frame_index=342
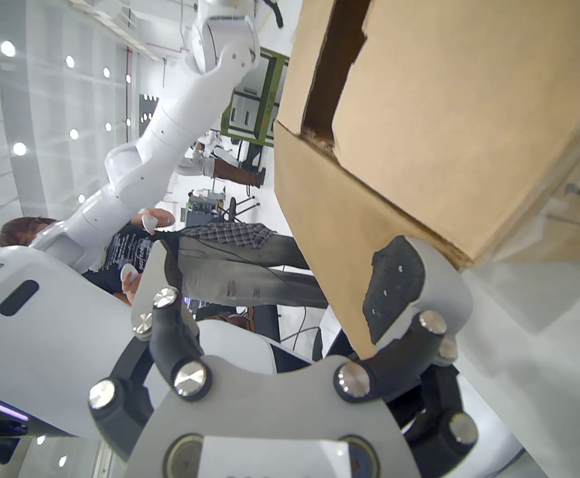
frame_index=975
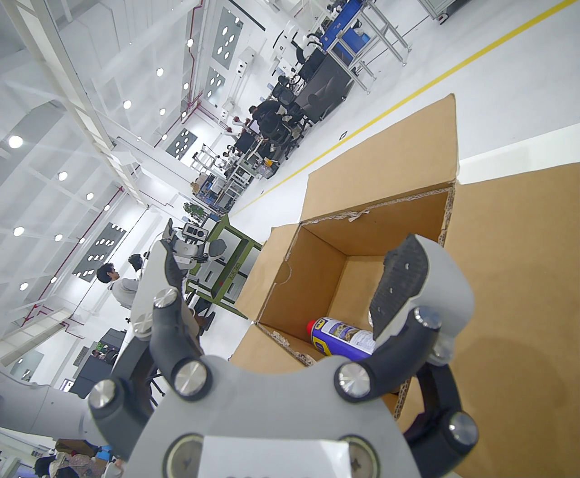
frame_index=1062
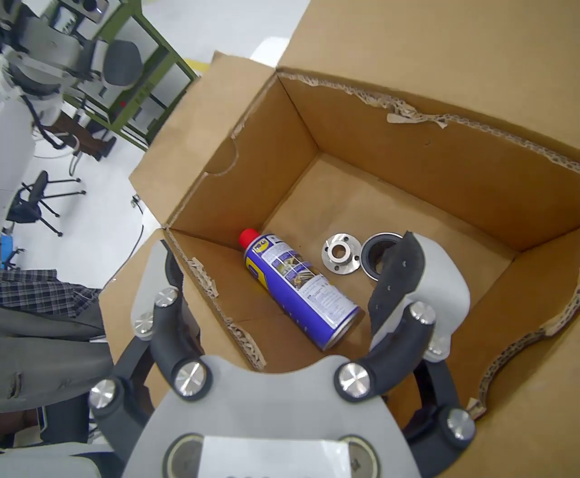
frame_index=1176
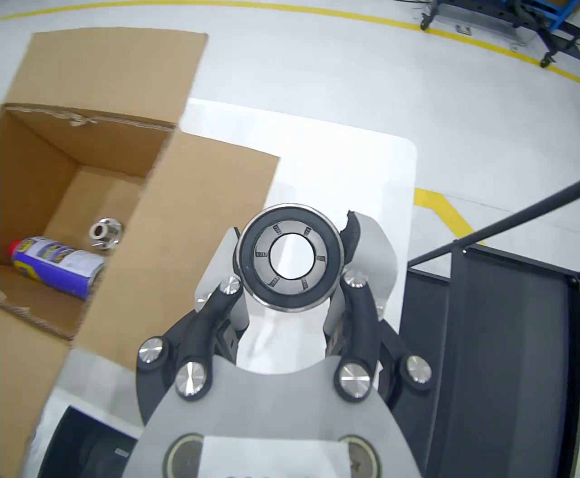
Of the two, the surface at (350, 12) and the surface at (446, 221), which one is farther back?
the surface at (350, 12)
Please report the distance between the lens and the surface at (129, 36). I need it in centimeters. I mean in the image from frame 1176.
24.9 cm
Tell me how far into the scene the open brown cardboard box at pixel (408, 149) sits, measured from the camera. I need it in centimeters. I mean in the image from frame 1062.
20.0 cm
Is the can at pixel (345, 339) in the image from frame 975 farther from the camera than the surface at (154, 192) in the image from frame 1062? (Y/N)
Y
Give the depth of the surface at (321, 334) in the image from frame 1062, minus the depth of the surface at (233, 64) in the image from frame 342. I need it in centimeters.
-8.8 cm
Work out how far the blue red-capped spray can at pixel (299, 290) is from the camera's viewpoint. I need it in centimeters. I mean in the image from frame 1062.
25.0 cm
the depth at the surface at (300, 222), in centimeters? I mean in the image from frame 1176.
10.8 cm
